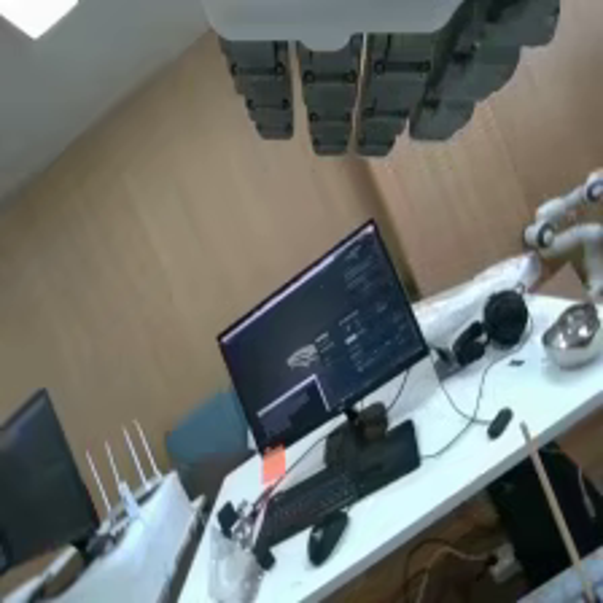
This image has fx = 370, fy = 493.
Is distance camera to the spot at (22, 154) smaller than 500 centimetres? Yes.
When you look at this picture and think about how far things are from the camera, which would you say is nearer, the spot at (493, 141) or the spot at (348, 292)? The spot at (348, 292).
What is the true 3D distance from the spot at (493, 141) to the spot at (14, 340) in cm? Round it. Write numbers in words. Three hundred eighty-one centimetres.
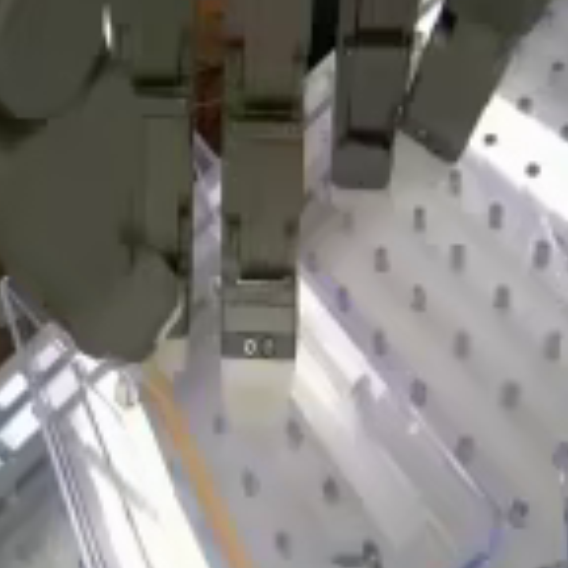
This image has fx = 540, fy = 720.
Is distance camera to the spot at (530, 100) smaller than 10 centimetres? No.
What is the true 3D distance from the spot at (530, 100) to the spot at (301, 459) in cm? Round it. Write numbers in words. Eighteen centimetres.
